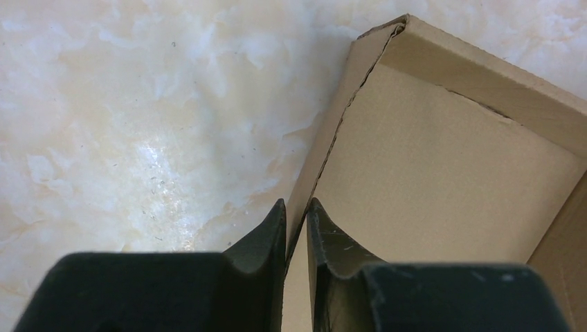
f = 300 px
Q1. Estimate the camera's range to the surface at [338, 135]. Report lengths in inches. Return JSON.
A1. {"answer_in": 7.0}

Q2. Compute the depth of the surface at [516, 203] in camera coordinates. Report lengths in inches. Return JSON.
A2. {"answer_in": 7.8}

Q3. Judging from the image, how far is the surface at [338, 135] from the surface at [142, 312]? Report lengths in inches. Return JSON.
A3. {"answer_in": 6.2}

